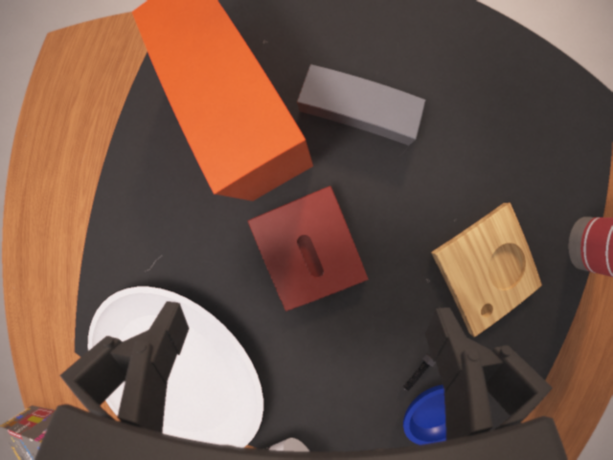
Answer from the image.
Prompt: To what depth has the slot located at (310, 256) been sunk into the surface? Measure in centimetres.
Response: about 0.5 centimetres

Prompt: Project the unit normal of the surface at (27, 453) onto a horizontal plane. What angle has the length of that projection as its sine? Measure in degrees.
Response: about 0°

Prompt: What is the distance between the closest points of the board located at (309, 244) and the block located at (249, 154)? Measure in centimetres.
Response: about 1.1 centimetres

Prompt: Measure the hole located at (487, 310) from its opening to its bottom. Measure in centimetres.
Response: about 0.6 centimetres

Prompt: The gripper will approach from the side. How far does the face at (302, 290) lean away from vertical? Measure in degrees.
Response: about 90°

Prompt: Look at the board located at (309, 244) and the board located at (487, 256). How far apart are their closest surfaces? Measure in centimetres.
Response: about 4.6 centimetres

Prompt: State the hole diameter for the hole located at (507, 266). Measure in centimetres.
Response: about 3.3 centimetres

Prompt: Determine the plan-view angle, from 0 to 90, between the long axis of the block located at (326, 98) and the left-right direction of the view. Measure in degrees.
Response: about 18°

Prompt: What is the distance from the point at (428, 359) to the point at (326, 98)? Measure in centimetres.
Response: about 18.3 centimetres

